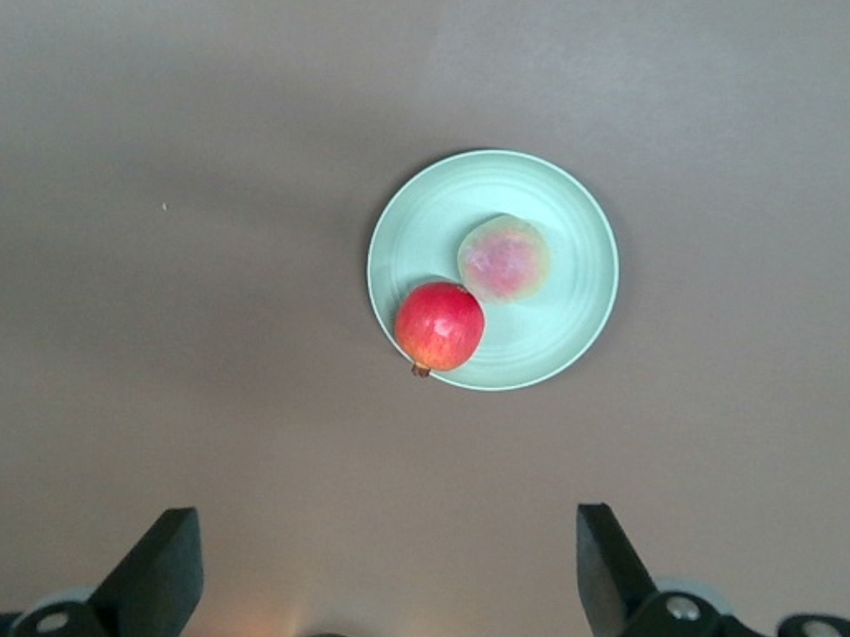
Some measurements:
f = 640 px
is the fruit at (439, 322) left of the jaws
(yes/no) No
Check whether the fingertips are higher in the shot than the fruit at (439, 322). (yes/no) No
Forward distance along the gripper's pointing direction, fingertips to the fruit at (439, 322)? 380 mm
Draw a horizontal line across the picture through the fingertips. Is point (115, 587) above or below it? Below
